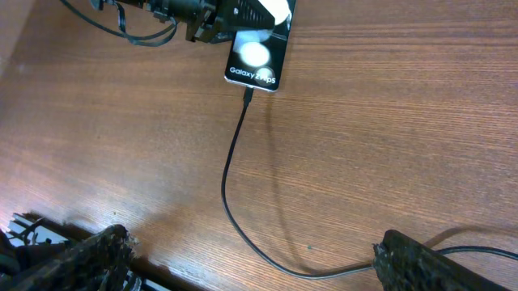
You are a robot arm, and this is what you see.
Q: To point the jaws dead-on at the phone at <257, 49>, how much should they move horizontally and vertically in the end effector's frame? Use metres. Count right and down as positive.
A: [-0.001, -0.041]
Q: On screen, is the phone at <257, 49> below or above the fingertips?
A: above
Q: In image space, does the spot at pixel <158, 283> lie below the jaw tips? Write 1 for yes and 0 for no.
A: 1
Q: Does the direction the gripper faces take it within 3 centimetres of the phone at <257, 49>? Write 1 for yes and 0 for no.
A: 0
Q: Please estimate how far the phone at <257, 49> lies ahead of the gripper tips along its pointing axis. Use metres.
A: 0.299
